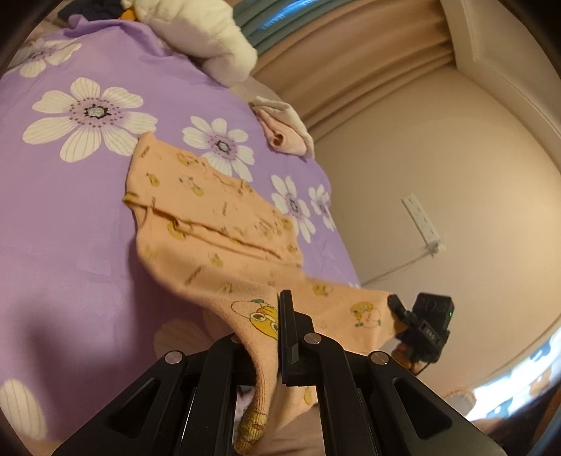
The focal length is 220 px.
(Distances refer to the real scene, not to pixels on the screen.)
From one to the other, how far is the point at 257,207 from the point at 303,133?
0.47m

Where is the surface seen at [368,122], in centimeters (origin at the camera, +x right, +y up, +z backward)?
(72.3, 96.3, -145.9)

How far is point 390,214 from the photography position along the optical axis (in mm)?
1224

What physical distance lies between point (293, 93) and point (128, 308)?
1.62 meters

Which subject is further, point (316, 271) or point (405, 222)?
point (405, 222)

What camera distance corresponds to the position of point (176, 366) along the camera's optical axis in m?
0.07

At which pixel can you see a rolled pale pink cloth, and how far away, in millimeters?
[284,137], 675 millimeters

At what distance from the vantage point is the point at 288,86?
1242 millimetres

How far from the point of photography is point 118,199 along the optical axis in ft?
0.67

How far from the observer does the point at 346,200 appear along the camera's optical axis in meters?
1.42

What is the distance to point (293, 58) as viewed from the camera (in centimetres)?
105.7

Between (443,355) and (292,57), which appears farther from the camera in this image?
(292,57)

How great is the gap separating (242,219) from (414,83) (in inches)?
80.18

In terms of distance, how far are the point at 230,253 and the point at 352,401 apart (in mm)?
290

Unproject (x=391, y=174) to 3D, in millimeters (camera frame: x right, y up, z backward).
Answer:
(755, 450, -1273)

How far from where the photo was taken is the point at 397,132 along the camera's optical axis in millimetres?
1296

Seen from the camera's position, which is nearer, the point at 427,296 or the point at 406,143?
the point at 427,296

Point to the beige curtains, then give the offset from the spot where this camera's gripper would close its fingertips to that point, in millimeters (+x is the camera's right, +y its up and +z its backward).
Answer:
(351, 70), offset (540, 1318, -1060)

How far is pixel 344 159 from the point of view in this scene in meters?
1.51
